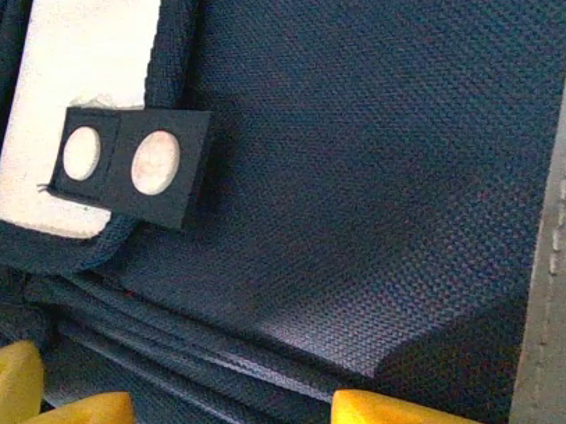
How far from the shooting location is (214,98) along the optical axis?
0.12m

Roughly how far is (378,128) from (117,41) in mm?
71

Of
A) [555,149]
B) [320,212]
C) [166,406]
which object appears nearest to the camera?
[555,149]

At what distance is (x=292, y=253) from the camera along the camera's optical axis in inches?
4.13

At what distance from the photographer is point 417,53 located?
0.09 m

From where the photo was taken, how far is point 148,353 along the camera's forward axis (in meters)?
0.13

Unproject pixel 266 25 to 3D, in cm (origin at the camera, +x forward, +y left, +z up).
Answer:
(11.3, 0.4, 3.9)

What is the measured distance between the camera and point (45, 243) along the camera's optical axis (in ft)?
0.46

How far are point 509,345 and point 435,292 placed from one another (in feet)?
0.04

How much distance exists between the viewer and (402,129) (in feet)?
0.31

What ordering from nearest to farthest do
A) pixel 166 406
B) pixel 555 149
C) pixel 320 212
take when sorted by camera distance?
pixel 555 149
pixel 320 212
pixel 166 406

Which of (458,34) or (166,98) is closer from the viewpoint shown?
(458,34)

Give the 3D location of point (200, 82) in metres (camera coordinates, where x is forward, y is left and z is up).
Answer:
(0.122, 0.019, 0.029)

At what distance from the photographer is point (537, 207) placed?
3.25 inches

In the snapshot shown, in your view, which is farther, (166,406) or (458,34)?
(166,406)

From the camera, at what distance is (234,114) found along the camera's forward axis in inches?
4.56

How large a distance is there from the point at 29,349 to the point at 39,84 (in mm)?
74

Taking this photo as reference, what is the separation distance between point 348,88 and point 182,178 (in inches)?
1.44

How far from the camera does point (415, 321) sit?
91 mm

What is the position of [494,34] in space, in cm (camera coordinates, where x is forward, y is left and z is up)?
(8.8, -3.3, 2.8)

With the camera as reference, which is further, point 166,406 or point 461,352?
point 166,406

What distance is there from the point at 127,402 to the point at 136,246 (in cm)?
4.9

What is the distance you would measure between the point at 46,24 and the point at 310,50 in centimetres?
8.8
